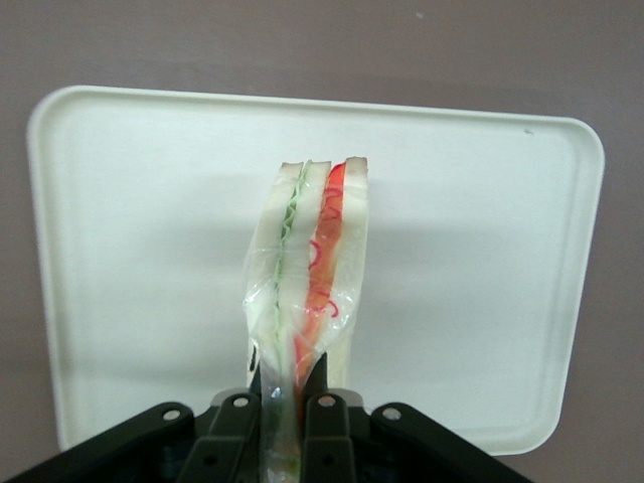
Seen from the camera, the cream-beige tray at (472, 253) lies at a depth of 28.7 centimeters.
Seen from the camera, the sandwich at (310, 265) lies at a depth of 14.9 centimeters.
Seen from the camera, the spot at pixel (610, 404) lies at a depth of 33.1 centimeters.
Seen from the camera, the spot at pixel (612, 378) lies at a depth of 32.6 centimeters.
